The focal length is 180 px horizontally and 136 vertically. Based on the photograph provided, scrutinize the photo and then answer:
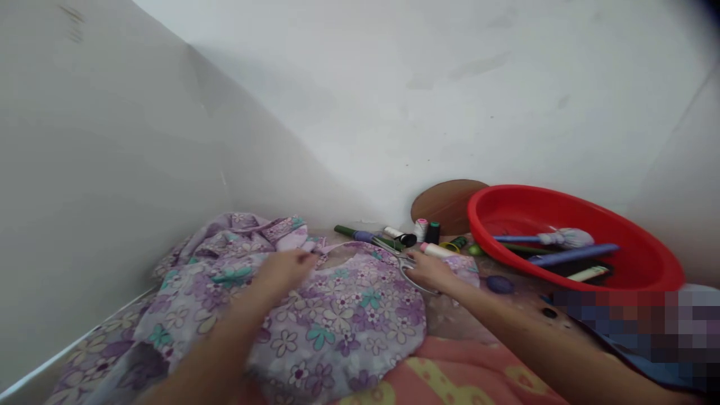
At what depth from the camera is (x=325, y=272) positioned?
470 millimetres

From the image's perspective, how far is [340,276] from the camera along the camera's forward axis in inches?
17.67

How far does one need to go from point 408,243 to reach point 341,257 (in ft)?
0.785

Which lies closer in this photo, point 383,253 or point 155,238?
point 383,253

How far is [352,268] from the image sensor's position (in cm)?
47.1

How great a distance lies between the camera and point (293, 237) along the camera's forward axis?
1.717 feet

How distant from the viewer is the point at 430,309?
0.365 m

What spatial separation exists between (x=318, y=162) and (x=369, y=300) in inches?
21.81

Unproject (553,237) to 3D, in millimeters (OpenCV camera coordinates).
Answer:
(548, 132, 482)

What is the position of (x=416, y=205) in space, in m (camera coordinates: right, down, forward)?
(0.216, 0.022, 0.608)

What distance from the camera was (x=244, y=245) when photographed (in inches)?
16.50

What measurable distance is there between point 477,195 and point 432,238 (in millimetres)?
217

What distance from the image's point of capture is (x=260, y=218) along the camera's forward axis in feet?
1.989

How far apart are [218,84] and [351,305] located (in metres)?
0.875

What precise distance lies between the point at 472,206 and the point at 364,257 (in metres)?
0.358

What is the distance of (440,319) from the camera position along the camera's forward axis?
34.2 cm

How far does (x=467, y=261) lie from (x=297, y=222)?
1.627 ft

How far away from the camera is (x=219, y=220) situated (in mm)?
525

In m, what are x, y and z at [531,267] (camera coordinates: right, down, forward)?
(0.359, 0.179, 0.356)
